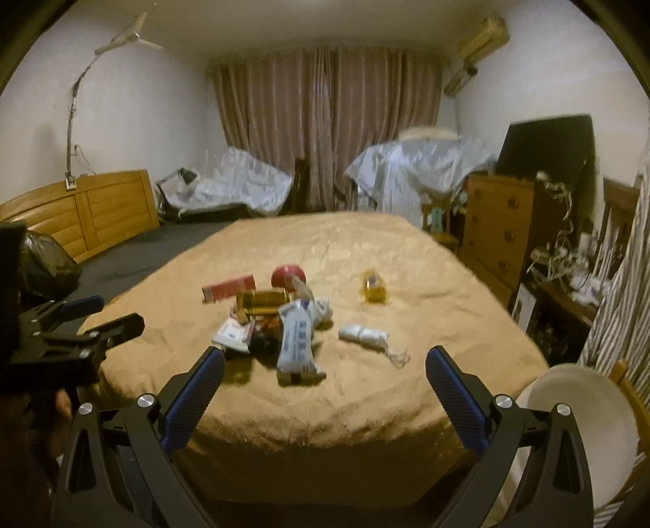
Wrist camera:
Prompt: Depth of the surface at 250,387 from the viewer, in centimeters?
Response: 29.6

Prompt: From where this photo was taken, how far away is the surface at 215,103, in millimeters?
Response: 2256

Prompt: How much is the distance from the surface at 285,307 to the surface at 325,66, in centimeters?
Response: 288.1

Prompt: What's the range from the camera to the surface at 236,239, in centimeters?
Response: 114.2

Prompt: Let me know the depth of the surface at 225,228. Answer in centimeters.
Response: 140.8

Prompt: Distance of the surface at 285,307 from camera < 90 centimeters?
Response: yes

